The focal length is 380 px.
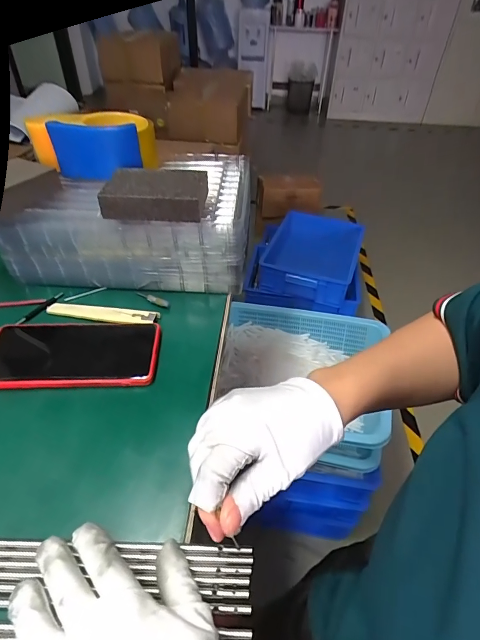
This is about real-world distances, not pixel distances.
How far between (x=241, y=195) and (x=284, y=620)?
1.482ft

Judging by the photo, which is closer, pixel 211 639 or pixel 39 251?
pixel 211 639

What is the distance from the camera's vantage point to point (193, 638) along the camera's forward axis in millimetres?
190

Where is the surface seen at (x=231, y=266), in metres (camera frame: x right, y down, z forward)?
(-0.010, -0.059, 0.421)

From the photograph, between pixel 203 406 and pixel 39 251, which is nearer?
pixel 203 406

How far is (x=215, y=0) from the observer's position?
6.641 feet

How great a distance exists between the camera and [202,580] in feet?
0.791

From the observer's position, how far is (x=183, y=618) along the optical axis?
20.2 centimetres

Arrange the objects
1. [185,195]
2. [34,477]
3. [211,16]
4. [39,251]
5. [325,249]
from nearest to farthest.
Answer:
[34,477] → [185,195] → [39,251] → [325,249] → [211,16]

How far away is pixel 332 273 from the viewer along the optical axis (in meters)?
1.538

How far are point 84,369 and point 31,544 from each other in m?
0.289

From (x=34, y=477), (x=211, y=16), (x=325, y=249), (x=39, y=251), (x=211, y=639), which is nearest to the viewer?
(x=211, y=639)

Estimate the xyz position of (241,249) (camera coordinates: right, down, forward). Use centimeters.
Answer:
(0.2, -7.7, 41.3)

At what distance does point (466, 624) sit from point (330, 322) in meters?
0.658

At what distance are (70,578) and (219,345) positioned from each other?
22.7 centimetres

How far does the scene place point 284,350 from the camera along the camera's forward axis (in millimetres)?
788

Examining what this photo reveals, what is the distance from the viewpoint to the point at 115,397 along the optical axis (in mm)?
345

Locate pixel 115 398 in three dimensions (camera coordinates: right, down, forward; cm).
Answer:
(-11.3, 7.2, 34.4)

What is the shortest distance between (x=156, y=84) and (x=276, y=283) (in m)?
1.107

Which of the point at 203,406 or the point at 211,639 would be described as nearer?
the point at 211,639

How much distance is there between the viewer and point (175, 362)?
38.0 centimetres

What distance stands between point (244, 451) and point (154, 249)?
0.843ft

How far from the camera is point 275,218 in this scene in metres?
1.757
